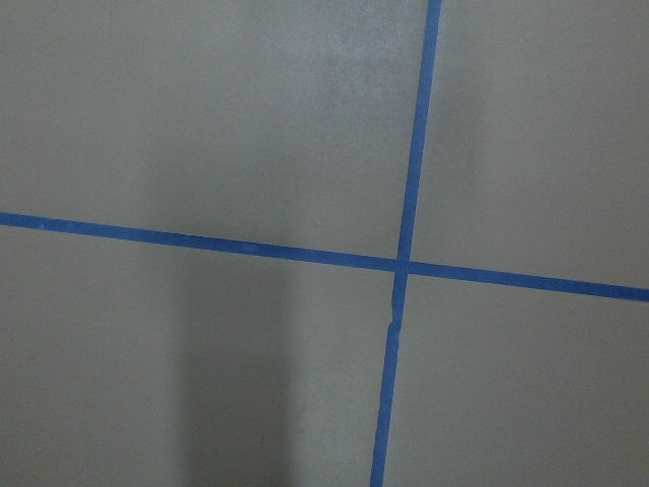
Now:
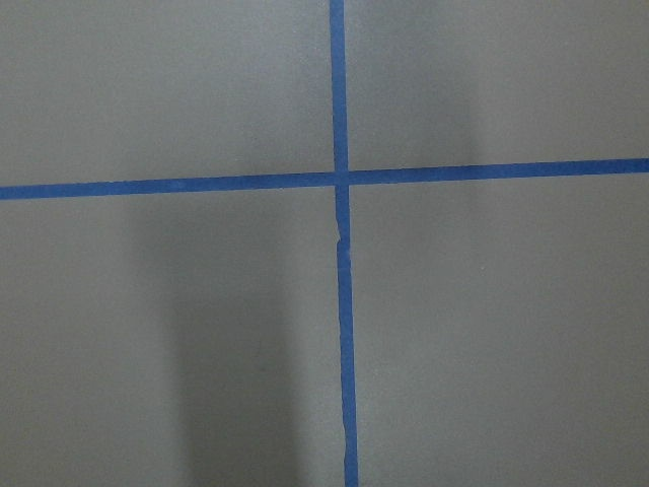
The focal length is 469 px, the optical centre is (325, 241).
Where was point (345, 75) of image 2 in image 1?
[418, 174]
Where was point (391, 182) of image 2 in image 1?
[447, 276]
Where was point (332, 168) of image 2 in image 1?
[393, 256]
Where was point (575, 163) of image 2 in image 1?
[615, 286]
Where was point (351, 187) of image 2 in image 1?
[409, 276]
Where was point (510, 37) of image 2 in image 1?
[572, 163]
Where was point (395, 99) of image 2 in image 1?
[461, 203]
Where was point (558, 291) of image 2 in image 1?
[584, 399]
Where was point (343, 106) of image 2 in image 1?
[412, 201]
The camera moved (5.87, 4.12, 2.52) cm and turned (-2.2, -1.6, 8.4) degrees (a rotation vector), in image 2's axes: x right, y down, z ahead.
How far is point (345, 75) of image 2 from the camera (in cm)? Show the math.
Match in image 1: (418, 174)
Lens distortion: small
Without the rotation = (418, 174) rotated by (2.2, 1.6, -8.4) degrees = (420, 141)
Shift in x = 420 - 345 = 75 px
Pixels from centre = 420 - 325 = 95 px
Depth = (focal length * move right - pixels from centre * move ahead) / shift = (469 * 5.87 - 95 * 2.52) / 75 = (2753.03 - 239.4) / 75 = 2513.63 / 75 = 33.5 cm
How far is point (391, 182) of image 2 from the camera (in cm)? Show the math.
Match in image 1: (447, 276)
Lens distortion: small
Without the rotation = (447, 276) rotated by (2.2, 1.6, -8.4) degrees = (463, 239)
Shift in x = 463 - 391 = 72 px
Pixels from centre = 463 - 325 = 138 px
Depth = (focal length * move right - pixels from centre * move ahead) / shift = (469 * 5.87 - 138 * 2.52) / 72 = (2753.03 - 347.76) / 72 = 2405.27 / 72 = 33.4 cm
